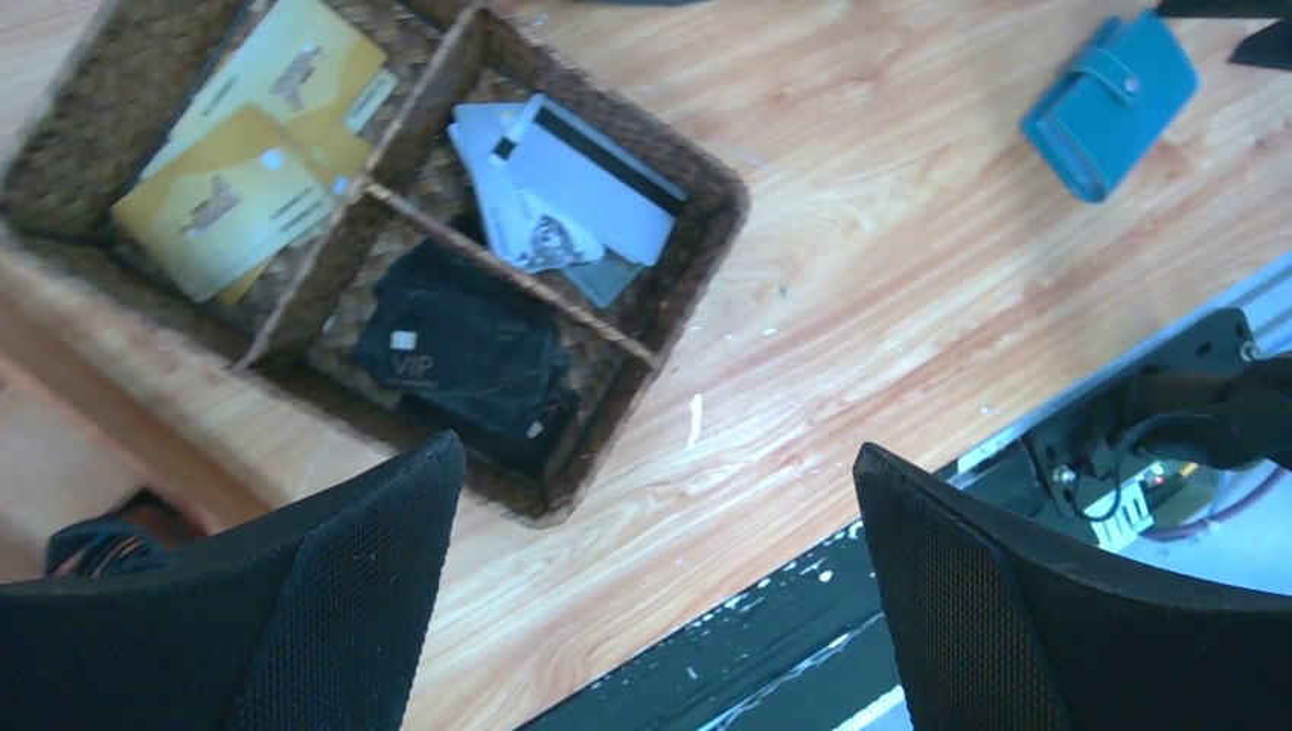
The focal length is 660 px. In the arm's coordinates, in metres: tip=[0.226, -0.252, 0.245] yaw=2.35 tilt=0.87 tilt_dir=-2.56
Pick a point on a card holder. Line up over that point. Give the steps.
Card holder: pixel (1114, 99)
Going straight down, the gripper lands at: (568, 394)
Gap right in the image ≈ 0.340 m
Gap up in the image ≈ 0.191 m
Image right, in the arm's axes = (cos(yaw), sin(yaw)) = (cos(2.35), sin(2.35)) = (-0.703, 0.711)
Image up, in the arm's axes = (-sin(yaw), cos(yaw)) = (-0.711, -0.703)
Move = gap right · image right + gap up · image up = 0.340 · (-0.703, 0.711) + 0.191 · (-0.711, -0.703) = (-0.375, 0.107) m
Goal = tip + move = (0.226, -0.252) + (-0.375, 0.107) = (-0.149, -0.145) m
Length of the move = √((-0.375)² + 0.107²) = 0.390 m
Lined up before moving (within 0.02 m)? 0.390 ≥ 0.02, so no
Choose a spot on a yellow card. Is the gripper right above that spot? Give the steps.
Yellow card: pixel (235, 198)
Going straight down, the gripper lands at: (568, 394)
Gap right in the image ≈ -0.167 m
Gap up in the image ≈ 0.099 m
Image right, in the arm's axes = (cos(yaw), sin(yaw)) = (cos(2.35), sin(2.35)) = (-0.703, 0.711)
Image up, in the arm's axes = (-sin(yaw), cos(yaw)) = (-0.711, -0.703)
Move = gap right · image right + gap up · image up = -0.167 · (-0.703, 0.711) + 0.099 · (-0.711, -0.703) = (0.047, -0.188) m
Goal = tip + move = (0.226, -0.252) + (0.047, -0.188) = (0.273, -0.440) m
Length of the move = √(0.047² + (-0.188)²) = 0.194 m
Lined up (within 0.02 m)? 0.194 ≥ 0.02, so no
